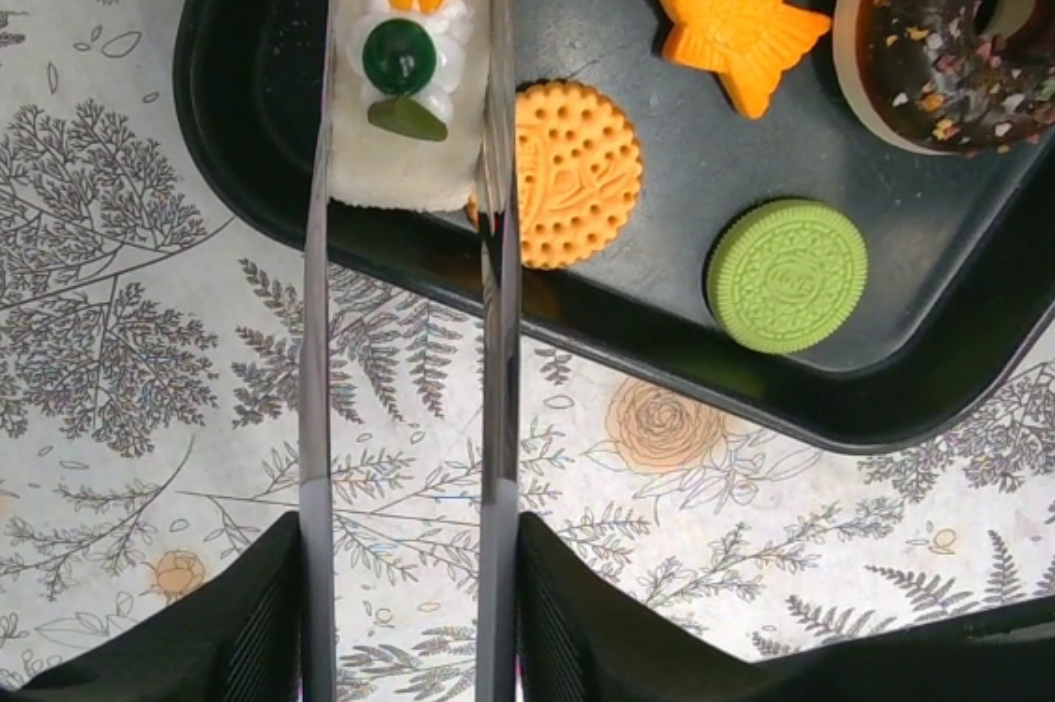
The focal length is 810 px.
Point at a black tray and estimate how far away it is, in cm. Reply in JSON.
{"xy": [992, 224], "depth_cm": 22.9}
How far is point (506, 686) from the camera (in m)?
0.128
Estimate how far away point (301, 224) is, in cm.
20.7
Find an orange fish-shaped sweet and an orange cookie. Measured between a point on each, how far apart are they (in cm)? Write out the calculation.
Orange fish-shaped sweet: pixel (745, 36), depth ~ 19.5 cm
Orange cookie: pixel (579, 159), depth ~ 20.9 cm
Gap across the image ~ 4.6 cm
Depth gap = 20.9 - 19.5 = 1.4 cm
Distance = sqrt(gap across the image**2 + depth gap**2) = sqrt(4.6**2 + 1.4**2) = 4.8 cm
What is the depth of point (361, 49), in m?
0.163
